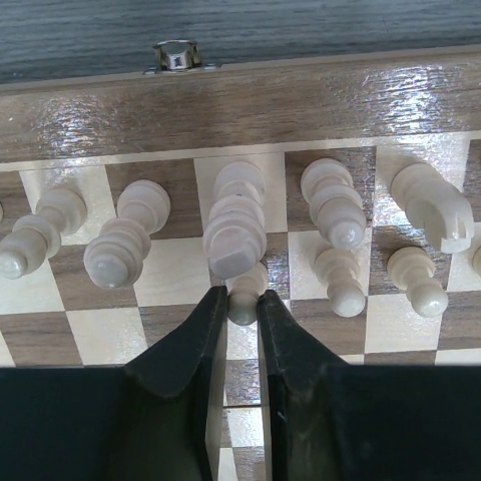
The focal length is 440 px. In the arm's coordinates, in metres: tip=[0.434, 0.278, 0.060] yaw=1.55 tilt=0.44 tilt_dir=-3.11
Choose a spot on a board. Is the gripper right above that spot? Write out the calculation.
Board: pixel (84, 134)
Spot straight below the gripper: (242, 271)
Error right in the image ≈ -0.051 m
Error up in the image ≈ 0.053 m
Image right, in the arm's axes = (cos(yaw), sin(yaw)) = (cos(1.55), sin(1.55)) = (0.021, 1.000)
Image up, in the arm's axes = (-sin(yaw), cos(yaw)) = (-1.000, 0.021)
Move = error right · image right + error up · image up = -0.051 · (0.021, 1.000) + 0.053 · (-1.000, 0.021) = (-0.054, -0.050) m
New position = tip + move = (0.434, 0.278) + (-0.054, -0.050) = (0.380, 0.228) m
Distance to move = √((-0.054)² + (-0.050)²) = 0.074 m
Lined up (within 0.02 m)? 0.074 ≥ 0.02, so no
